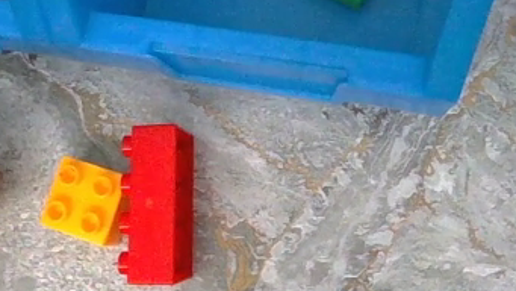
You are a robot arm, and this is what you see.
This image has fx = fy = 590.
Judging by the image, how wide do you think the small yellow brick seen at (82,205) is? A rough figure will do.
Answer:
3 cm
Checking: how far is the small yellow brick seen at (82,205) from my camera right now? A rough figure will do.
Answer:
25 cm
